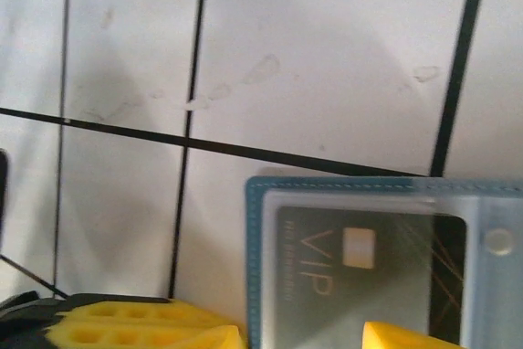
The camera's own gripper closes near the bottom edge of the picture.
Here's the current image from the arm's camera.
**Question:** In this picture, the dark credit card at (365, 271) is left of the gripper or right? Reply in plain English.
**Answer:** right

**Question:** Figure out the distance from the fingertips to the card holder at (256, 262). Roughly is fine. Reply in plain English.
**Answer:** Around 4 cm to the card holder at (256, 262).

